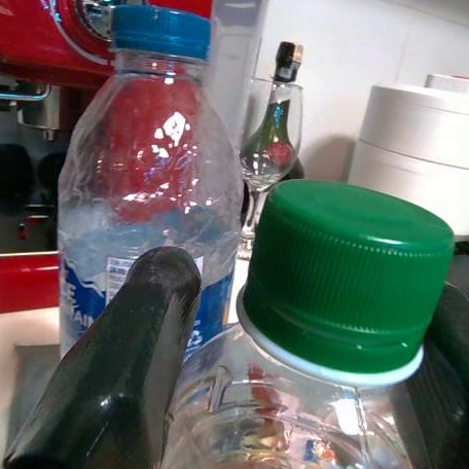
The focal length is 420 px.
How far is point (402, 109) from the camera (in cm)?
50.0
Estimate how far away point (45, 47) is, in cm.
26.7
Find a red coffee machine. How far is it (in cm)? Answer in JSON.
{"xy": [38, 29], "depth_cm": 26.1}
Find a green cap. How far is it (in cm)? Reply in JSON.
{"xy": [351, 260], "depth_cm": 5.7}
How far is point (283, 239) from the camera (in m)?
0.062
